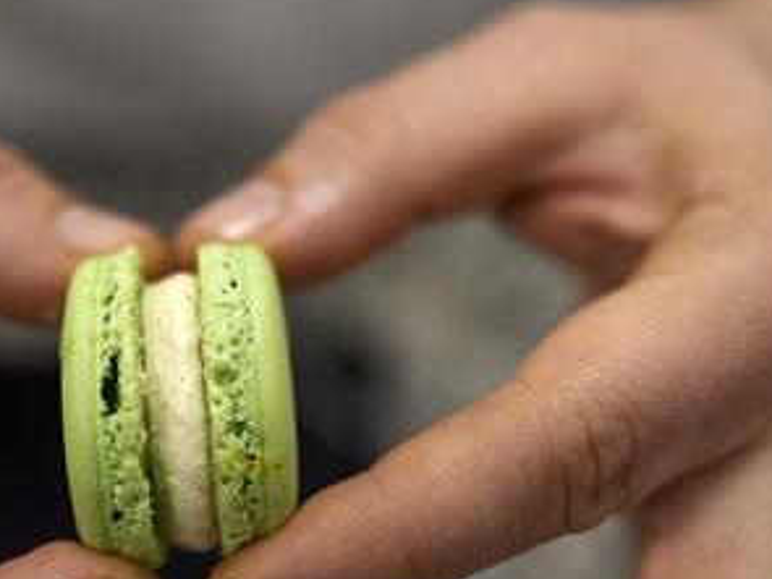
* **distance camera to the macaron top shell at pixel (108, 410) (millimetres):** 308
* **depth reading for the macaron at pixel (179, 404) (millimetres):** 313
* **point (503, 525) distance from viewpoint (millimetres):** 311
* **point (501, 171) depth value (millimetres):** 367
